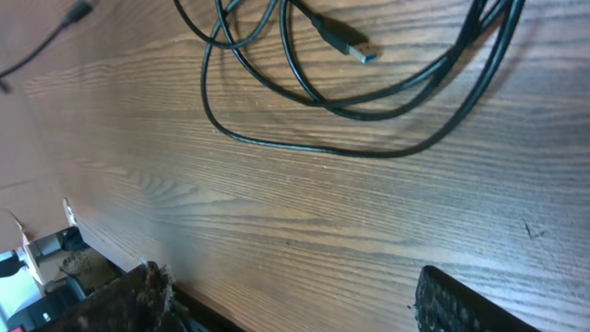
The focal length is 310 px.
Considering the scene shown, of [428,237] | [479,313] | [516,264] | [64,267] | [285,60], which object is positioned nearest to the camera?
[479,313]

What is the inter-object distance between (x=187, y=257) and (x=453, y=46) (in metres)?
0.422

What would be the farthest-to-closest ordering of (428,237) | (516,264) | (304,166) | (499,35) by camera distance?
(304,166), (428,237), (516,264), (499,35)

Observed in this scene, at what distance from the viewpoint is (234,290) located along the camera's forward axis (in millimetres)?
396

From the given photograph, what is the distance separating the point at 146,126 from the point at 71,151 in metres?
0.361

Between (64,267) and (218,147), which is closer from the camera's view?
(218,147)

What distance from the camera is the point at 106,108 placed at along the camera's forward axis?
0.460m

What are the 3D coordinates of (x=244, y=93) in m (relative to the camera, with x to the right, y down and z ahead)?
(-0.043, -0.063, 0.271)

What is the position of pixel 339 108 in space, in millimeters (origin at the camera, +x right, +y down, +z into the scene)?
(31, -40, 216)

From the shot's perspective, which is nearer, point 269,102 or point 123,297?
point 123,297

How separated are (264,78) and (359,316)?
0.218 m

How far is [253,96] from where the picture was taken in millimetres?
265

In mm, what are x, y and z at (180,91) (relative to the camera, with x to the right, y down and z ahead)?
(-121, -78, 330)

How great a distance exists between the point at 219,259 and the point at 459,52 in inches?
13.46

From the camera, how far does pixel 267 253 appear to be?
1.070ft

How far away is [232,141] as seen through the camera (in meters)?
0.303

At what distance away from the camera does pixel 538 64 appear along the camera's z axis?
145 mm

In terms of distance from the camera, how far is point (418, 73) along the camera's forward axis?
17.8 cm

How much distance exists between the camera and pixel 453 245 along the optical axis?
0.198 meters

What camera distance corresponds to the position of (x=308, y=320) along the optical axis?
0.320 metres

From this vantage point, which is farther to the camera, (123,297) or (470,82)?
(470,82)

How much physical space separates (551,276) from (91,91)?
57.1 cm

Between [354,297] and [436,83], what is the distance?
0.619 feet
